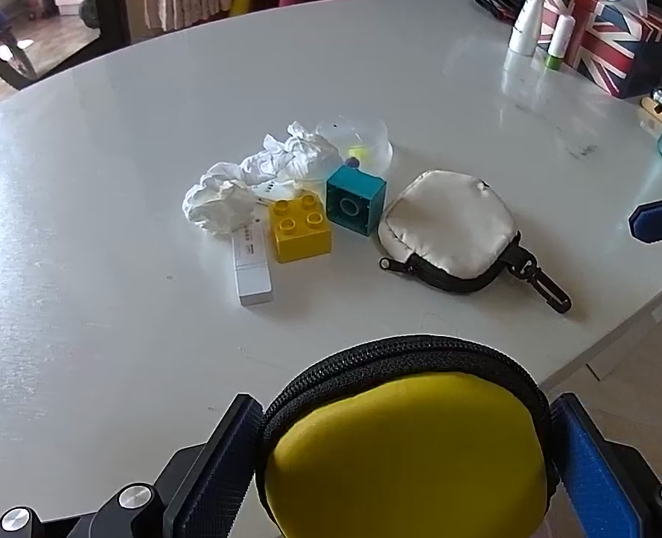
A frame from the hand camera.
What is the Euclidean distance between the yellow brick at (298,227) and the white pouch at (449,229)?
roughly 0.087 m
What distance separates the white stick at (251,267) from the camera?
roughly 0.255 m
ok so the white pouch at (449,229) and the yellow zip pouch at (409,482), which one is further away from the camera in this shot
the white pouch
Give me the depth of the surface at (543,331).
roughly 0.236 m
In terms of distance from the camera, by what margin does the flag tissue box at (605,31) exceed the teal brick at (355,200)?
roughly 0.118 m
